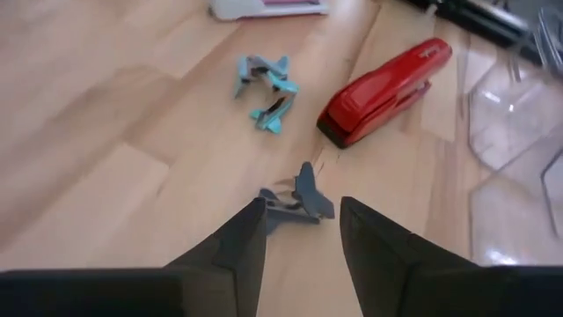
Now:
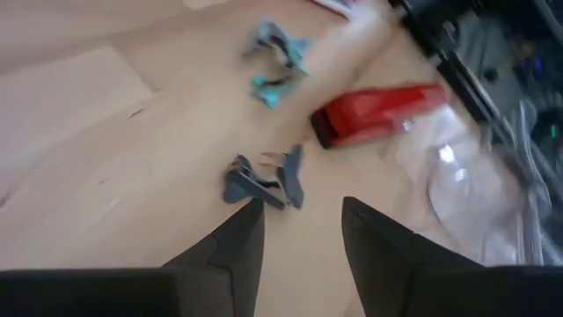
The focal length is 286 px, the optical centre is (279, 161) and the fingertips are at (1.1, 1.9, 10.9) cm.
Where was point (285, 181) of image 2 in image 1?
[302, 201]
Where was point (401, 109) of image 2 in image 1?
[406, 78]
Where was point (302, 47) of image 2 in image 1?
[284, 66]
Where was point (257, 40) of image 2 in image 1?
[241, 80]
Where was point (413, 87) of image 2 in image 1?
[409, 51]
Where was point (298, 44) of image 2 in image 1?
[280, 65]
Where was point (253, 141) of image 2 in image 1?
[271, 168]
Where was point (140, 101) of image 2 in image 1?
[161, 178]
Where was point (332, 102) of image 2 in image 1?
[330, 103]
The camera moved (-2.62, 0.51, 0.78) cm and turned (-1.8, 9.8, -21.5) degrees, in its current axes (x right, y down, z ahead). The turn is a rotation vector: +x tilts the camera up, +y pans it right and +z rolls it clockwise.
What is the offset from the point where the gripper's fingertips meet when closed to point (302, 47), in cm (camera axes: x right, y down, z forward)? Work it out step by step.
Match in image 1: (284, 66)
Lens distortion: small
With the camera's turn undone = (284, 66) rotated by (1.8, -9.8, 21.5) degrees = (273, 55)
Parallax in x = 273 - 302 = -29 px
Pixels from centre = 273 - 279 = -6 px
Depth = (focal length · move right - pixels from centre · move ahead) / parallax = (286 · (-2.62) - (-6) · 0.78) / (-29) = (-749.32 - (-4.68)) / (-29) = -744.64 / (-29) = 25.7 cm
Right of the camera = (x - centre x) · depth / focal length = (302 - 279) · 25.7 / 286 = 2.1 cm
Down from the camera = (y - centre y) · depth / focal length = (47 - 161) · 25.7 / 286 = -10.2 cm
From the fingertips = (right, down, depth) - fingertips = (2.1, -10.2, 25.7) - (1.1, 1.9, 10.9) = (1.0, -12.1, 14.8) cm
Would closing now pinch that exact spot? no
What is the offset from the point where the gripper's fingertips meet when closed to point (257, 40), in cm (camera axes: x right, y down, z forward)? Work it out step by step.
Match in image 1: (241, 80)
Lens distortion: small
With the camera's turn undone = (241, 80) rotated by (1.8, -9.8, 21.5) degrees = (226, 50)
Parallax in x = 226 - 257 = -31 px
Pixels from centre = 226 - 279 = -53 px
Depth = (focal length · move right - pixels from centre · move ahead) / parallax = (286 · (-2.62) - (-53) · 0.78) / (-31) = (-749.32 - (-41.34)) / (-31) = -707.98 / (-31) = 22.8 cm
Right of the camera = (x - centre x) · depth / focal length = (257 - 279) · 22.8 / 286 = -1.8 cm
Down from the camera = (y - centre y) · depth / focal length = (40 - 161) · 22.8 / 286 = -9.6 cm
From the fingertips = (right, down, depth) - fingertips = (-1.8, -9.6, 22.8) - (1.1, 1.9, 10.9) = (-2.9, -11.5, 11.9) cm
Would closing now pinch that exact spot? no
